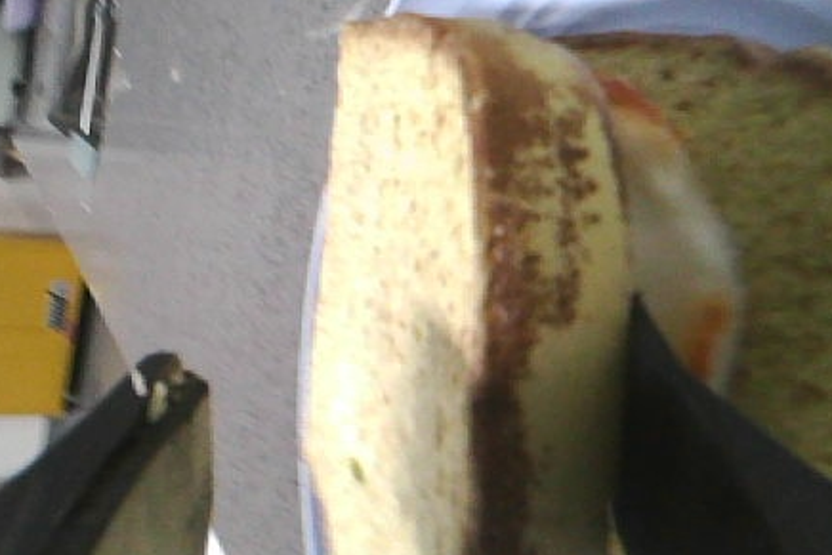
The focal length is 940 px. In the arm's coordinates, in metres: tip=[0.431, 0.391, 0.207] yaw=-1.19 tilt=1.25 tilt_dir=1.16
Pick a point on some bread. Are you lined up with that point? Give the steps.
Bread: pixel (825, 166)
Going straight down, the gripper lands at: (423, 417)
Gap right in the picture ≈ 0.020 m
Gap up in the picture ≈ 0.034 m
Picture right, in the arm's axes = (cos(yaw), sin(yaw)) = (cos(-1.19), sin(-1.19)) = (0.372, -0.928)
Picture up, in the arm's axes = (-sin(yaw), cos(yaw)) = (0.928, 0.372)
Move = gap right · picture right + gap up · picture up = 0.020 · (0.372, -0.928) + 0.034 · (0.928, 0.372) = (0.039, -0.006) m
New position = tip + move = (0.431, 0.391) + (0.039, -0.006) = (0.470, 0.385) m
Distance to move = √(0.039² + (-0.006)²) = 0.039 m
Lined up (within 0.02 m)? 0.039 ≥ 0.02, so no
